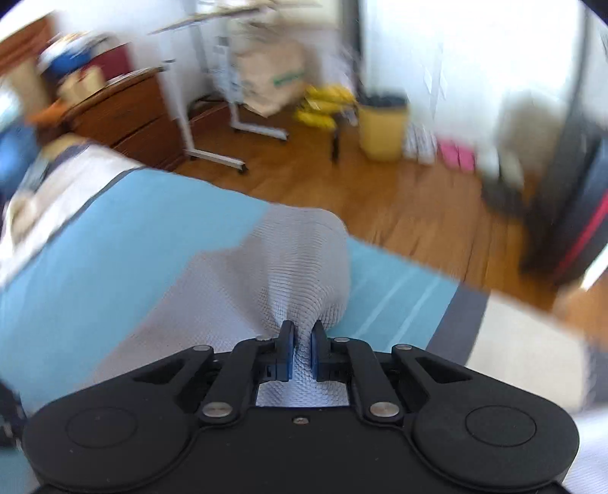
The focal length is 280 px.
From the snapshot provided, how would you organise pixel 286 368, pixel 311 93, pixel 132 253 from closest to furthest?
1. pixel 286 368
2. pixel 132 253
3. pixel 311 93

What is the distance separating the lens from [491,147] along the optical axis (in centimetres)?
100.2

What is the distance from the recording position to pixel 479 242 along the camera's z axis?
777mm

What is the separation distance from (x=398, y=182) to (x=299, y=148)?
0.469 m

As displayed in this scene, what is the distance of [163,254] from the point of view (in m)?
0.259

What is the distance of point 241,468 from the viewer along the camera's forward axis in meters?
0.038

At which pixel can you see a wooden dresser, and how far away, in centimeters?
(125, 114), 87.3 centimeters

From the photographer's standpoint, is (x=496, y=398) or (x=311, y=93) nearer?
(x=496, y=398)

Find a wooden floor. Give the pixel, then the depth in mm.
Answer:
(399, 197), 930 mm

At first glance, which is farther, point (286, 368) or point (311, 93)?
point (311, 93)

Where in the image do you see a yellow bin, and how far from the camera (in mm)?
[383, 127], 978 mm

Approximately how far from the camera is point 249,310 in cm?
16.7

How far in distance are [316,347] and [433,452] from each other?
2.87 inches

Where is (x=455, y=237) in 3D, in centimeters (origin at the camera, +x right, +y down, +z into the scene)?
(49.1, -8.7, 79.5)

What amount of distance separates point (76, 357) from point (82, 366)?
15 mm

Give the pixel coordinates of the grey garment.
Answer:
(300, 262)

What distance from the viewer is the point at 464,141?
1111 millimetres

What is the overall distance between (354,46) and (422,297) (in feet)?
4.440

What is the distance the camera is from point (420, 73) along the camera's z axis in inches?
38.81

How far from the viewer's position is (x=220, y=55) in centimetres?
108.4

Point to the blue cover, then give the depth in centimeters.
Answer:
(114, 243), 28.7 centimeters

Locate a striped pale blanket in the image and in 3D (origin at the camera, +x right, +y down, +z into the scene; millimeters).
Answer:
(524, 342), at (165, 56, 152)

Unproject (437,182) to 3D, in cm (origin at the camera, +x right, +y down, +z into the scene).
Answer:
(53.8, -32.2, 97.8)
